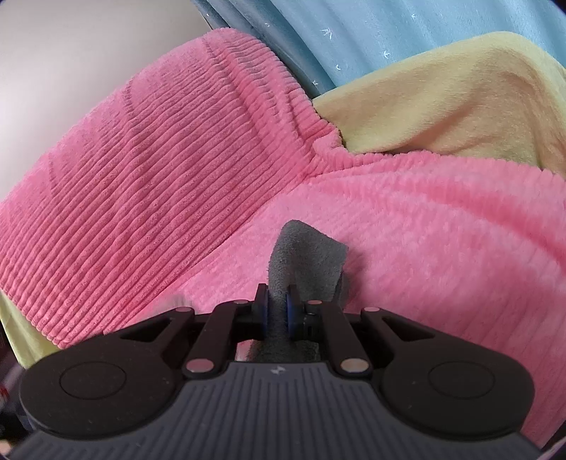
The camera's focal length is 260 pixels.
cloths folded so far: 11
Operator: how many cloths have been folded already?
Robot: 11 cloths have been folded so far.
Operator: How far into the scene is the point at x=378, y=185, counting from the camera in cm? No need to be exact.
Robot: The camera is 30 cm from the point at x=378, y=185.
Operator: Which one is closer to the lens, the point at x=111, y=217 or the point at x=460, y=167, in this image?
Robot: The closer one is the point at x=460, y=167.
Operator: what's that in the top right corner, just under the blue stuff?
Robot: it's a piece of yellowish fabric.
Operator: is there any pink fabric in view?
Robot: yes, there is
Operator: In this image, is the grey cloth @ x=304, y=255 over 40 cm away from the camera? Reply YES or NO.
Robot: NO.
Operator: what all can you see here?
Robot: i can see pink, blue and yellowish fabric, a crumpled grey cloth, and the black gripper.
